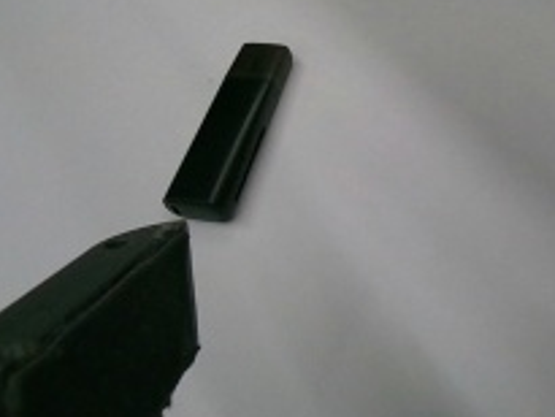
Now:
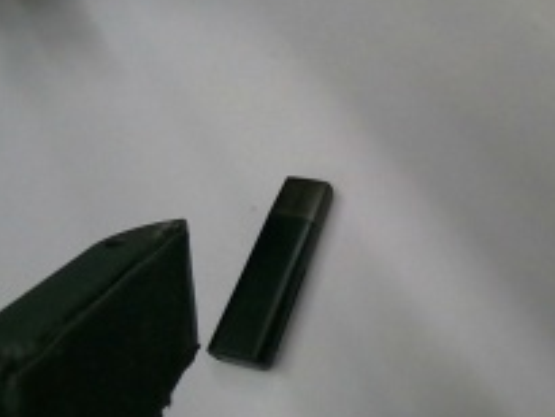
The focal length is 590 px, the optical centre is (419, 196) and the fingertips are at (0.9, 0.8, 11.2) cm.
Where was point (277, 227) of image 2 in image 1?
[233, 88]
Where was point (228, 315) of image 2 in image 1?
[185, 166]
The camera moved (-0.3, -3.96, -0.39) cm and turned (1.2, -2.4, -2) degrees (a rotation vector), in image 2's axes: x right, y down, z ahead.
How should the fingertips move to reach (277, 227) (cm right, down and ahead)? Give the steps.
In image 1: (233, 88)
Lens distortion: small
Corrected for the turn = (233, 88) rotated by (-1.2, 2.4, 2) degrees = (264, 96)
Parallax in y = 96 − 227 = -131 px
Pixels from centre = 96 − 196 = -100 px
Depth = (focal length × move down − pixels from centre × move ahead) / parallax = (590 × (-3.96) − (-100) × (-0.39)) / (-131) = (-2336.4 − 39) / (-131) = -2375.4 / (-131) = 18.1 cm
Right of the camera = (x − centre x) × depth / focal length = (277 − 419) × 18.1 / 590 = -4.4 cm
Down from the camera = (y − centre y) × depth / focal length = (227 − 196) × 18.1 / 590 = 1.0 cm
From the fingertips = (right, down, depth) − fingertips = (-4.4, 1.0, 18.1) − (0.9, 0.8, 11.2) = (-5.3, 0.2, 6.9) cm
Between the fingers? no
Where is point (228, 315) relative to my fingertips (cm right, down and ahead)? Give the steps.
In image 1: (185, 166)
Lens distortion: small
Corrected for the turn = (185, 166) rotated by (-1.2, 2.4, 2) degrees = (214, 171)
Parallax in y = 171 − 315 = -144 px
Pixels from centre = 171 − 196 = -25 px
Depth = (focal length × move down − pixels from centre × move ahead) / parallax = (590 × (-3.96) − (-25) × (-0.39)) / (-144) = (-2336.4 − 9.75) / (-144) = -2346.15 / (-144) = 16.3 cm
Right of the camera = (x − centre x) × depth / focal length = (228 − 419) × 16.3 / 590 = -5.3 cm
Down from the camera = (y − centre y) × depth / focal length = (315 − 196) × 16.3 / 590 = 3.3 cm
From the fingertips = (right, down, depth) − fingertips = (-5.3, 3.3, 16.3) − (0.9, 0.8, 11.2) = (-6.2, 2.5, 5.1) cm
Between the fingers? no
